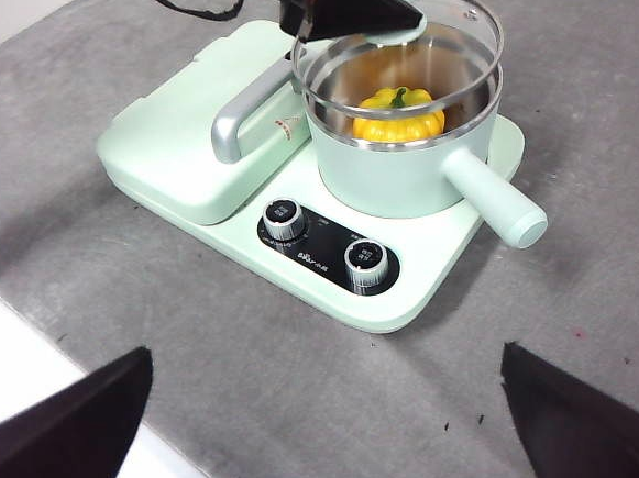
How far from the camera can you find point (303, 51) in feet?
1.34

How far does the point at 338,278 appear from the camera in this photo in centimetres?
38.6

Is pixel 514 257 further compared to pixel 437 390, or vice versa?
pixel 514 257

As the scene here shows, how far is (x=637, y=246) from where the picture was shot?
43.3 cm

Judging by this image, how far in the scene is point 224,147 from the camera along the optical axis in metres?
0.42

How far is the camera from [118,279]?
0.49 metres

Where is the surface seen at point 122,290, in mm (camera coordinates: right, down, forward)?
(-188, 49, 478)

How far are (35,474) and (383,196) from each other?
33.9 cm

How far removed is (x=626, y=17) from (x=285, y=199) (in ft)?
1.75

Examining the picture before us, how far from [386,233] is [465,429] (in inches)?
6.32

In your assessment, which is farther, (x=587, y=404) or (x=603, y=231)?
(x=603, y=231)

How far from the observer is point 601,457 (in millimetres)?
83

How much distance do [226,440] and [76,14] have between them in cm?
76.2

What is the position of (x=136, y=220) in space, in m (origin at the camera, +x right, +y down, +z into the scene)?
(-0.194, -0.020, 0.531)

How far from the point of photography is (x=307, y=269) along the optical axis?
0.40 m

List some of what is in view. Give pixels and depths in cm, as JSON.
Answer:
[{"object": "pumpkin", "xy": [398, 130], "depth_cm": 37.5}]

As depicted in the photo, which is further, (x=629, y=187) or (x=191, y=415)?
(x=629, y=187)

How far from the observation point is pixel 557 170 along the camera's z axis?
19.53 inches
